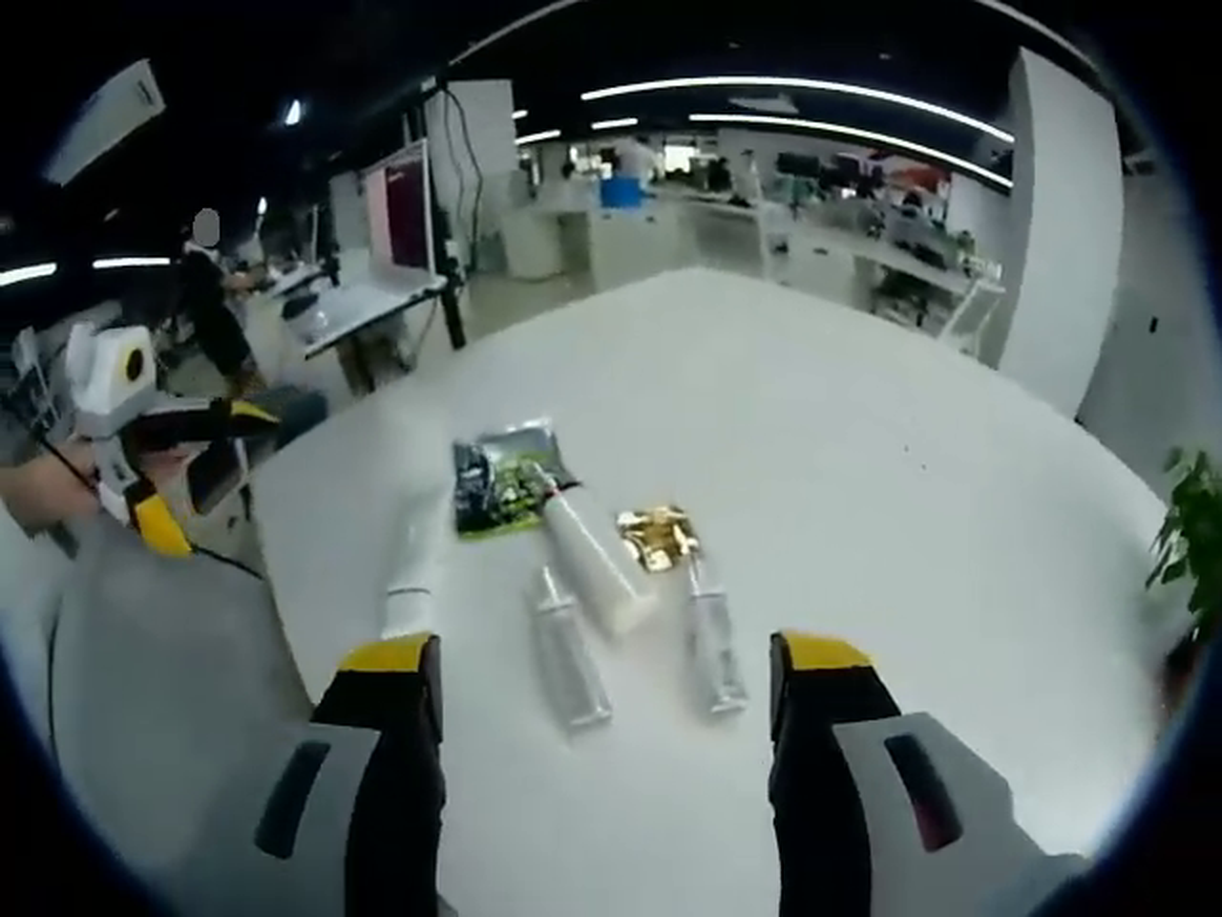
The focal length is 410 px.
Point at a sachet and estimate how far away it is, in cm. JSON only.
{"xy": [506, 478], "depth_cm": 39.8}
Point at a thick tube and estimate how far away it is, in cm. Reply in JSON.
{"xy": [596, 551], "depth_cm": 28.2}
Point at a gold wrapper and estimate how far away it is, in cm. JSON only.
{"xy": [659, 535], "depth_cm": 33.7}
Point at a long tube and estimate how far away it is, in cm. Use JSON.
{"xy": [407, 564], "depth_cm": 29.0}
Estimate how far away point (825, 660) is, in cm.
7.7
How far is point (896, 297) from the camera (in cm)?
232.8
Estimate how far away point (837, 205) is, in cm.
303.2
